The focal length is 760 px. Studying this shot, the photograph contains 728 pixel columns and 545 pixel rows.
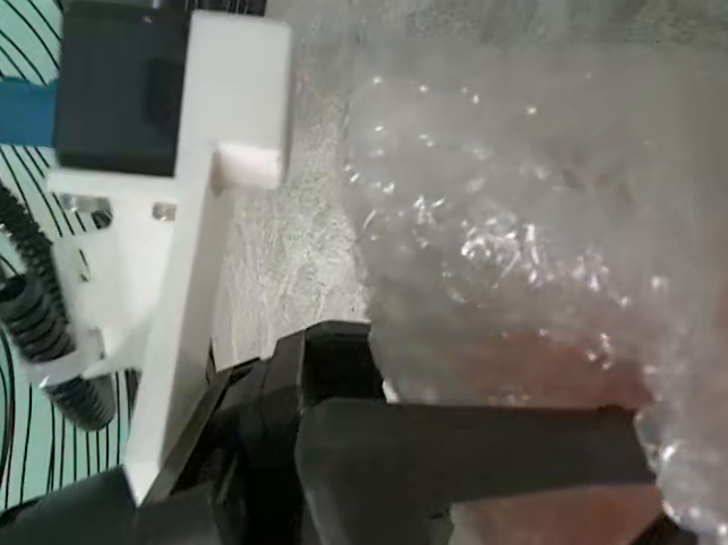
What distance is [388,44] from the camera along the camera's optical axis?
0.30 m

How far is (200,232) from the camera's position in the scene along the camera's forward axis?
144 millimetres

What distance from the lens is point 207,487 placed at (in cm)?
12.0

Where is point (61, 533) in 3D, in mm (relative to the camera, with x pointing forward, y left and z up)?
(150, 61, -48)

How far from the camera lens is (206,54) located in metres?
0.14

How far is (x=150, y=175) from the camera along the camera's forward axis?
145mm

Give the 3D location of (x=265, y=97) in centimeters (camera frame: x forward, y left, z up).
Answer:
(14.4, 1.9, 3.1)

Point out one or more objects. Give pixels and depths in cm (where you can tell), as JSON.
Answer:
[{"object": "salmon mug", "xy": [564, 521]}, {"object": "bubble wrap", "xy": [507, 202], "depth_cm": 12.7}]

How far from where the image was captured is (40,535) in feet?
0.50

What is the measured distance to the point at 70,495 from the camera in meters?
0.16

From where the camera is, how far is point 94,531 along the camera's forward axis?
149 mm
